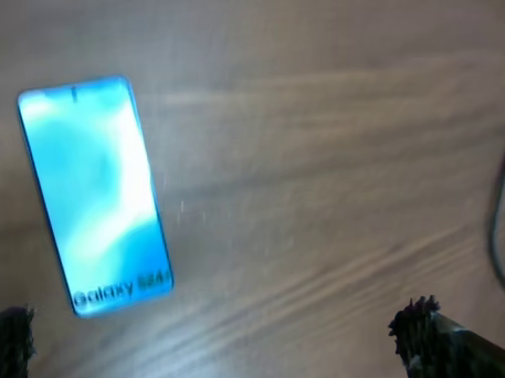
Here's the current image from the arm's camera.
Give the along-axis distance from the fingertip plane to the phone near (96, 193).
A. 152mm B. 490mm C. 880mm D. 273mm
A. 152mm
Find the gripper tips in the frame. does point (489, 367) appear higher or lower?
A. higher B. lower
B. lower
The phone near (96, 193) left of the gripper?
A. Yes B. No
A. Yes
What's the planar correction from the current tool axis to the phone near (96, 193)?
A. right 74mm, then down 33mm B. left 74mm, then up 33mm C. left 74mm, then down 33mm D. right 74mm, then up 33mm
C. left 74mm, then down 33mm
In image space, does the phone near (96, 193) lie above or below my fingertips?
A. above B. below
A. above
